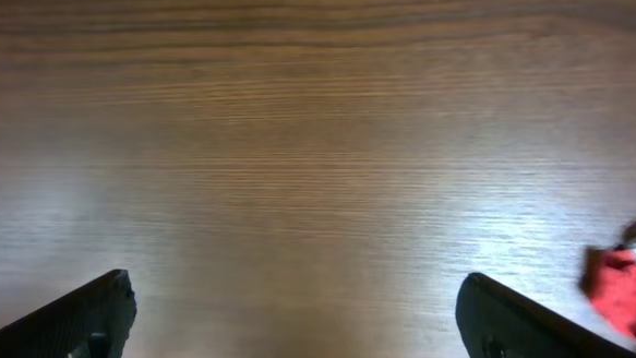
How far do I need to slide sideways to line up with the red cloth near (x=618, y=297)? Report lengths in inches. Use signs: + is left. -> -7.5
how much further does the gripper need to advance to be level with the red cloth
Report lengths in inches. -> 3.4
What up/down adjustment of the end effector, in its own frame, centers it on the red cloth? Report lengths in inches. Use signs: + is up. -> -3.5
